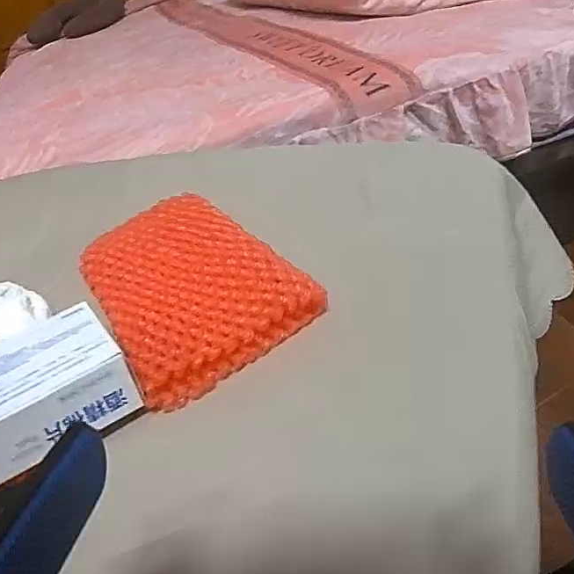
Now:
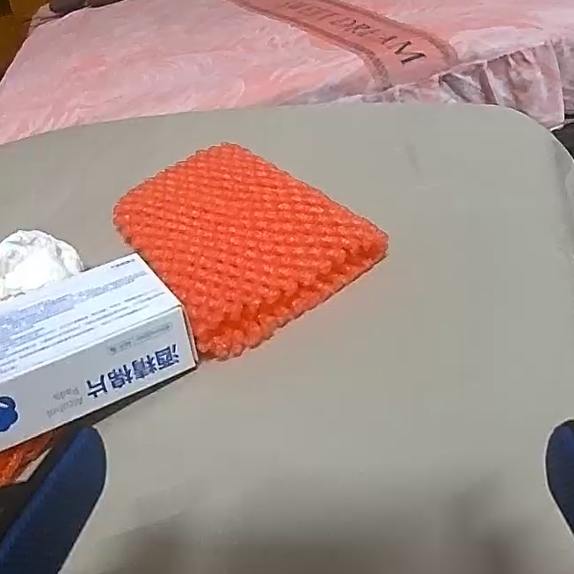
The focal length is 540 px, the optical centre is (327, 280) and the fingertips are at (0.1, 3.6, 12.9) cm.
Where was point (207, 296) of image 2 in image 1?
[155, 352]
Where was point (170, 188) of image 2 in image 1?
[130, 239]
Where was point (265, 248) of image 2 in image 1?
[210, 303]
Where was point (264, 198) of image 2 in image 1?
[214, 251]
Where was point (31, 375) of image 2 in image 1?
out of view
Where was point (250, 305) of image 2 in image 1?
[193, 361]
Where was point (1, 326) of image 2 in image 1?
out of view
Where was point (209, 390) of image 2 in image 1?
[157, 437]
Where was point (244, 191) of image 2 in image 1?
[198, 244]
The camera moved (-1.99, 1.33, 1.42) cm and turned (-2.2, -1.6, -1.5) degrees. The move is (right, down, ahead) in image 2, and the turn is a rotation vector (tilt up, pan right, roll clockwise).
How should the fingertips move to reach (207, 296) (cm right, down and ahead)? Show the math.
In image 1: (155, 352)
Lens distortion: too large to triangulate
Depth by eye ~ 22.9 cm
Right of the camera = (x - centre x) * depth / focal length = (207 - 327) * 22.9 / 540 = -5.1 cm
Down from the camera = (y - centre y) * depth / focal length = (296 - 280) * 22.9 / 540 = 0.7 cm
From the fingertips = (right, down, depth) - fingertips = (-5.1, 0.7, 22.9) - (0.1, 3.6, 12.9) = (-5.2, -2.9, 10.0) cm
Would closing now pinch that exact spot? no
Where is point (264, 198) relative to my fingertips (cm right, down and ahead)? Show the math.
In image 1: (214, 251)
Lens distortion: small
With the camera's turn undone = (214, 251) rotated by (2.2, 1.6, 1.5) degrees = (230, 228)
Parallax in x = 230 - 264 = -34 px
Pixels from centre = 230 - 327 = -97 px
Depth = (focal length * move right - pixels from centre * move ahead) / parallax = (540 * (-1.99) - (-97) * 1.42) / (-34) = (-1074.6 - (-137.74)) / (-34) = -936.86 / (-34) = 27.6 cm
Right of the camera = (x - centre x) * depth / focal length = (264 - 327) * 27.6 / 540 = -3.2 cm
Down from the camera = (y - centre y) * depth / focal length = (198 - 280) * 27.6 / 540 = -4.2 cm
From the fingertips = (right, down, depth) - fingertips = (-3.2, -4.2, 27.6) - (0.1, 3.6, 12.9) = (-3.3, -7.8, 14.7) cm
Would closing now pinch that exact spot? no
